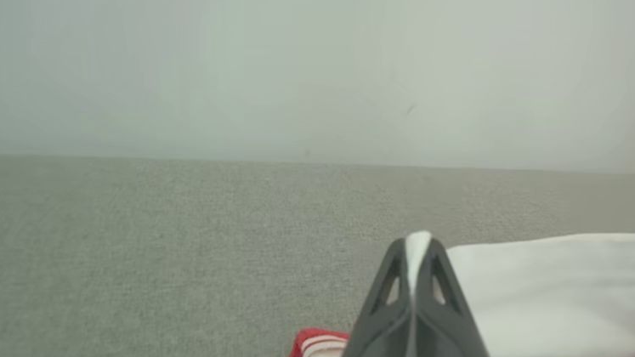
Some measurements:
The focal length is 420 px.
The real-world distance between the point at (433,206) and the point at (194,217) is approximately 18.0 cm.
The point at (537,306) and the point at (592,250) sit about 2.7 cm from each other.
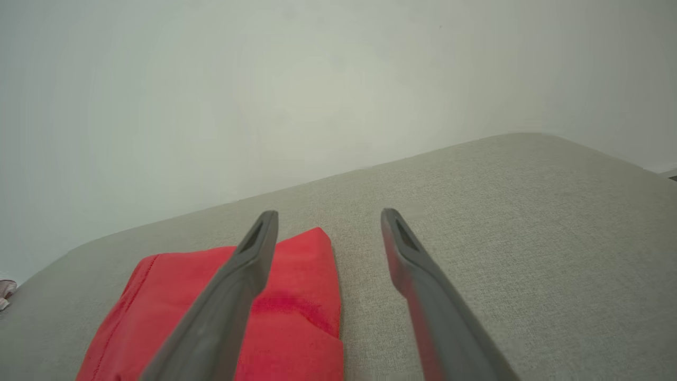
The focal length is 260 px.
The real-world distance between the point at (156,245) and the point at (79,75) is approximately 50.7 cm.
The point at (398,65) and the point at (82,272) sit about 69.3 cm from each other.
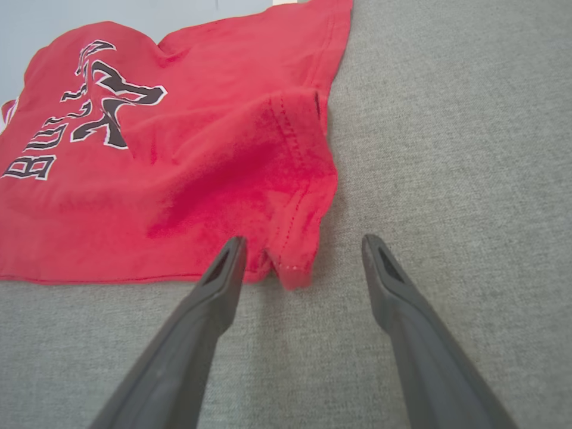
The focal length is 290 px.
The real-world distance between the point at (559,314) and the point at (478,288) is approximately 2.5 cm.
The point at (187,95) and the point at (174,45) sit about 11.8 cm from each other.
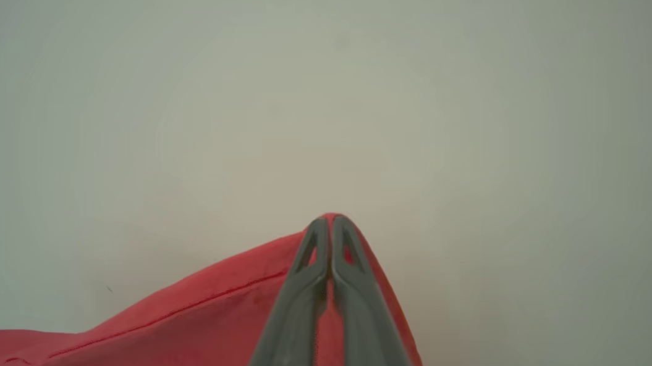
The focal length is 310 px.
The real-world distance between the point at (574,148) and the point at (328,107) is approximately 21.9 cm.
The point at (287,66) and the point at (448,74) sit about 14.4 cm from each other.
